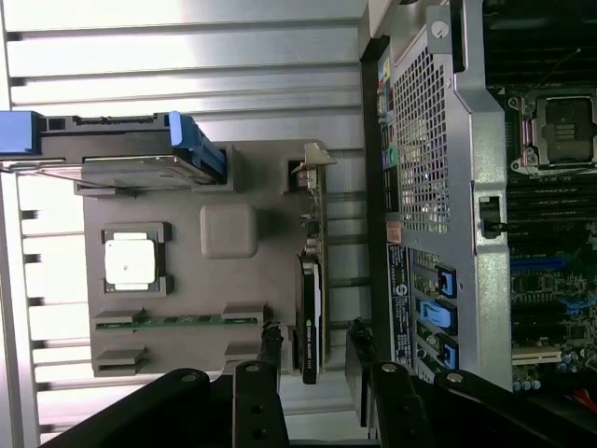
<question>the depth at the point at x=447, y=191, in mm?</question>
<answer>199 millimetres.</answer>
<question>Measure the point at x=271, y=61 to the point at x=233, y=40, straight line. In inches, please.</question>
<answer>1.5 inches.</answer>
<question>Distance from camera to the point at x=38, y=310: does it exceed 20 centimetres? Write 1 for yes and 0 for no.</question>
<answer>1</answer>
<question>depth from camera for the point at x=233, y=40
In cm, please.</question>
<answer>33.0 centimetres.</answer>
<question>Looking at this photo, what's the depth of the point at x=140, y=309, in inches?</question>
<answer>12.9 inches.</answer>
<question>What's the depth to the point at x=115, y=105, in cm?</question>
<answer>33.0 centimetres.</answer>
